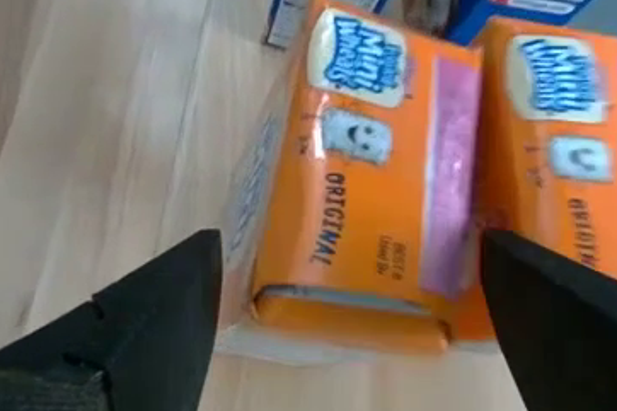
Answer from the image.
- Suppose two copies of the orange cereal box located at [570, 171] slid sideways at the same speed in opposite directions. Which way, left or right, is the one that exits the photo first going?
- right
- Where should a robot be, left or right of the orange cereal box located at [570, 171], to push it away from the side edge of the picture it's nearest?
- right
